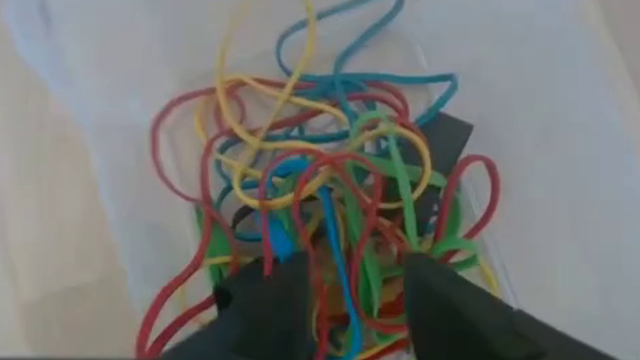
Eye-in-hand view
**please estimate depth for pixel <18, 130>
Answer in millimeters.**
190 mm.

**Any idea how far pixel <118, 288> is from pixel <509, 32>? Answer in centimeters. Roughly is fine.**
20 cm.

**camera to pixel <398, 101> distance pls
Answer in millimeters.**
191 mm.

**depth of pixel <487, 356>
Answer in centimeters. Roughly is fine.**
6 cm.

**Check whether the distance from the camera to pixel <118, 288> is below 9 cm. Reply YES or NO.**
NO.

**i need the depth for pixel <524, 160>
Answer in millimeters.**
191 mm.

